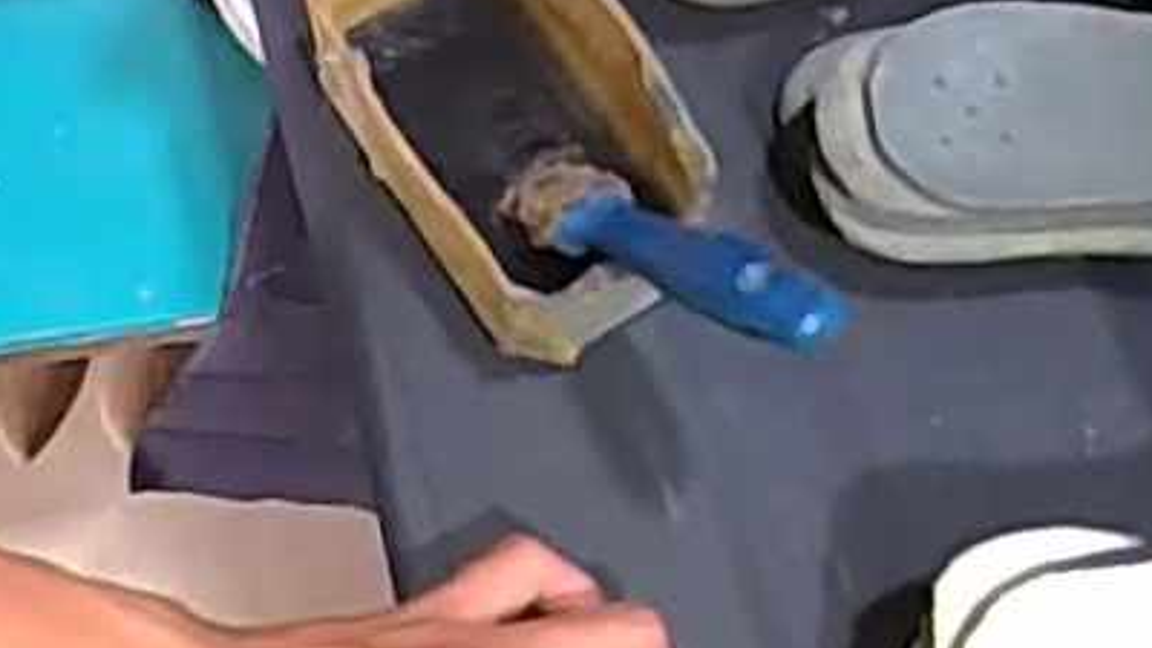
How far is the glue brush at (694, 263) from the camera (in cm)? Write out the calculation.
Edge pixels: (511, 180), (833, 334)
Actual size parallel to the image plane: about 9.1 cm
Apparent size = sqrt((833 - 511)^2 + (334 - 180)^2) = 357 px
Focal length: about 1810 px
Distance from the camera = focal length * actual size / apparent size = 1810 * 9.1 / 357 = 46.1 cm
